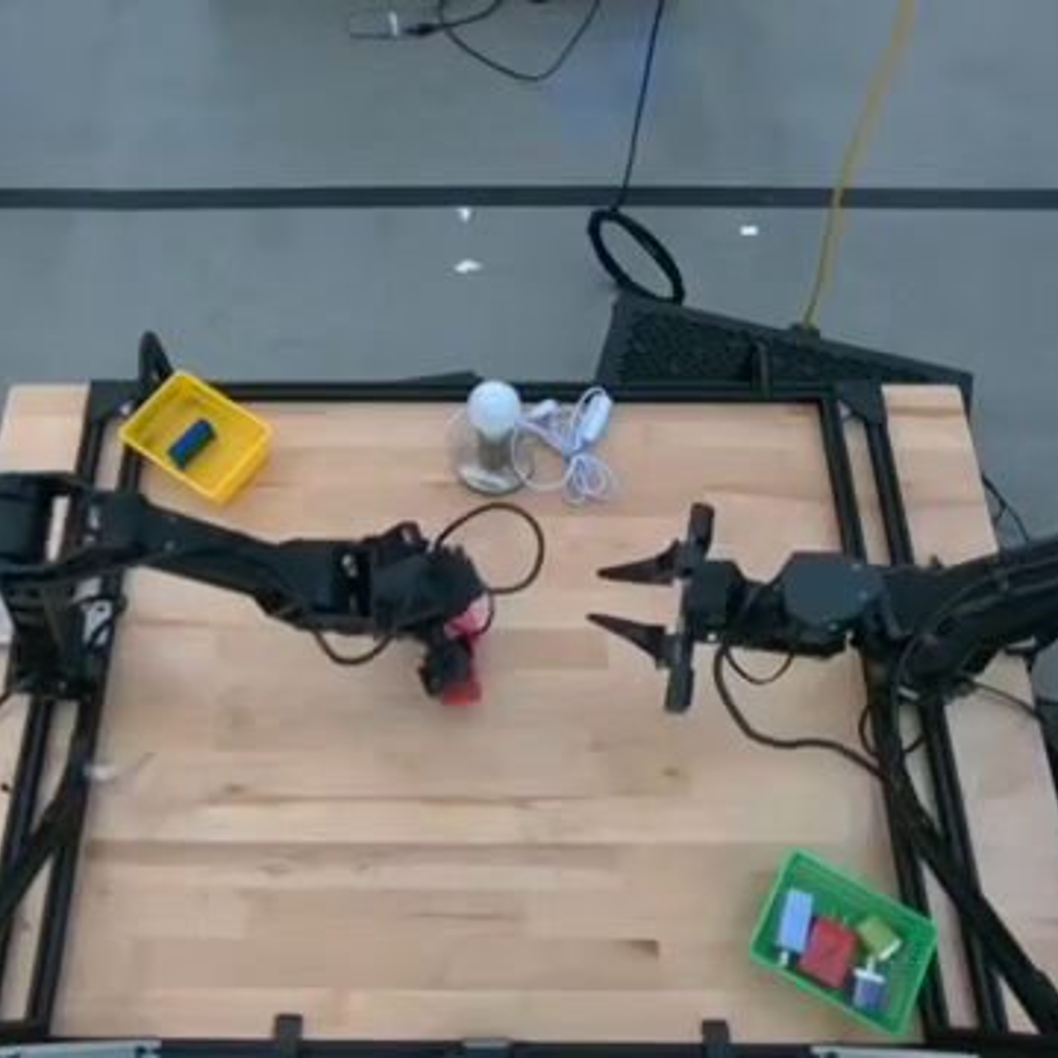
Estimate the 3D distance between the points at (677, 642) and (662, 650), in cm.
2.8
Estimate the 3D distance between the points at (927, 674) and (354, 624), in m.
0.55
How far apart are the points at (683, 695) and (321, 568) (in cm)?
32.5
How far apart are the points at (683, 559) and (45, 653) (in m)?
0.60
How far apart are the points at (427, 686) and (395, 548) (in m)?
0.15
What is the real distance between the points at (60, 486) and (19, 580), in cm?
8.0
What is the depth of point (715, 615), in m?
0.73
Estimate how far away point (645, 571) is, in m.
0.82
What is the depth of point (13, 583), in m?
0.69
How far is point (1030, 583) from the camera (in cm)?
73.1
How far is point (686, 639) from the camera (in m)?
0.79
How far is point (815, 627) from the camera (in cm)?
73.0
